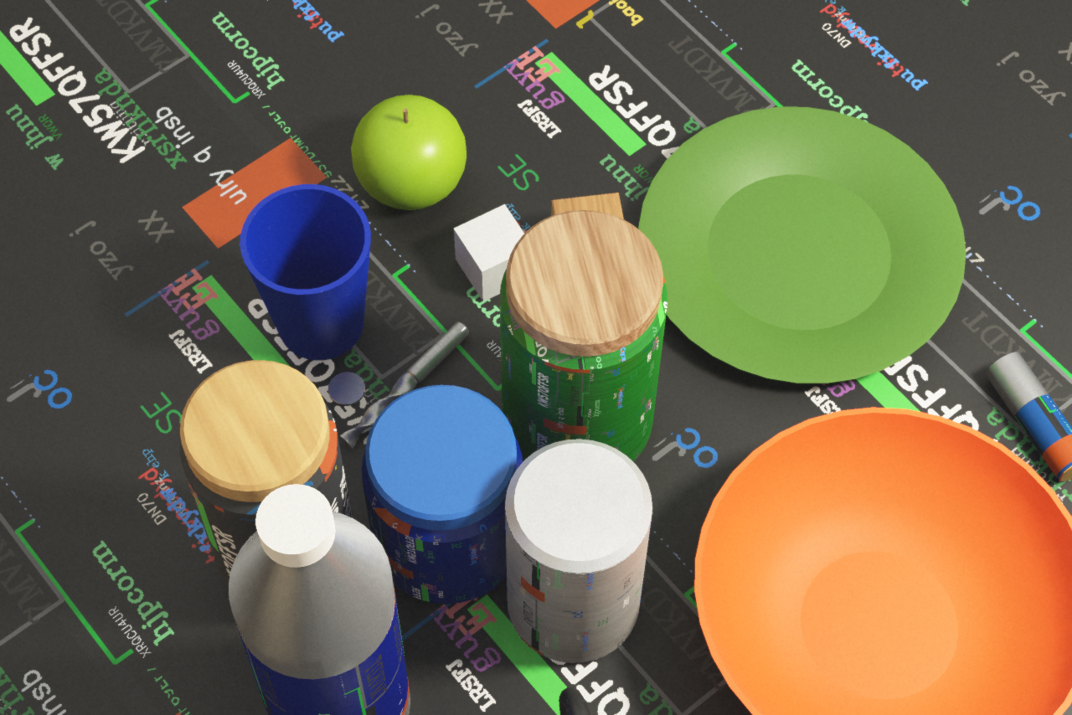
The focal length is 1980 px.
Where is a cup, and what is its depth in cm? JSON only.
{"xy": [310, 256], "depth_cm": 105.3}
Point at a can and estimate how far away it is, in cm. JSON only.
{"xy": [576, 548], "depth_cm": 87.4}
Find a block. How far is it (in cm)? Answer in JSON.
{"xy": [487, 249], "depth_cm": 105.6}
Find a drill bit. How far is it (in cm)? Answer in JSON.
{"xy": [409, 378], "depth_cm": 104.6}
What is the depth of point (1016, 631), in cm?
97.1
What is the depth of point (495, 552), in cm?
95.2
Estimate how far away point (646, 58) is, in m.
1.157
